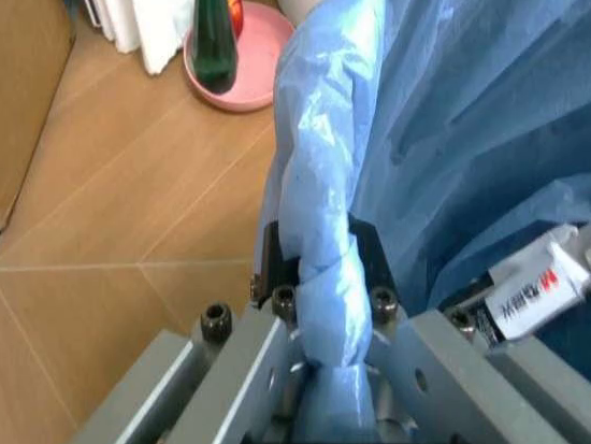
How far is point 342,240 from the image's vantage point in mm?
96

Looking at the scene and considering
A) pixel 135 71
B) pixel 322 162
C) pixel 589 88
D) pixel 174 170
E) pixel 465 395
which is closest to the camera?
pixel 465 395

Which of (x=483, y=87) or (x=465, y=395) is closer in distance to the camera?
(x=465, y=395)

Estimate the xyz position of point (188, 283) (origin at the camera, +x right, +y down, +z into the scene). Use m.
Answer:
(-0.146, 0.062, 0.471)

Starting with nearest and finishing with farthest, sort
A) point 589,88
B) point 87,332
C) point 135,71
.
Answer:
point 589,88, point 87,332, point 135,71

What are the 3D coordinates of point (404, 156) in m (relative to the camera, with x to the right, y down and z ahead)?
(0.061, -0.028, 0.196)

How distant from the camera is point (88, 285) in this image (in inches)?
17.94

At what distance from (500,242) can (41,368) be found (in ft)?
1.609

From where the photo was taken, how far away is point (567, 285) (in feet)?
0.582

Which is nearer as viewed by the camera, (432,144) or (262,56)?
(432,144)

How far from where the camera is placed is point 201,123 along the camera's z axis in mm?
583

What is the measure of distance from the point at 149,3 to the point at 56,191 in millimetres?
263

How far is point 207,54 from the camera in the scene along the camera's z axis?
0.557m

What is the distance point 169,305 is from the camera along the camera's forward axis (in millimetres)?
457

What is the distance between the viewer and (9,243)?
468mm

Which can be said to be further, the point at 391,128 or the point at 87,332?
the point at 87,332

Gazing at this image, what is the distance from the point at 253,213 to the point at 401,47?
0.389m

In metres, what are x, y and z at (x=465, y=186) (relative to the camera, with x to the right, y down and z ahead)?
(0.099, -0.016, 0.205)

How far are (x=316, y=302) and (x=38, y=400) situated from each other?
454mm

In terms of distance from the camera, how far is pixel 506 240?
0.210 m

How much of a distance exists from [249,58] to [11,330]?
477mm

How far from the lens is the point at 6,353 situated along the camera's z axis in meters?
0.413

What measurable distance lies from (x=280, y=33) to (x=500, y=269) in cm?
56.1
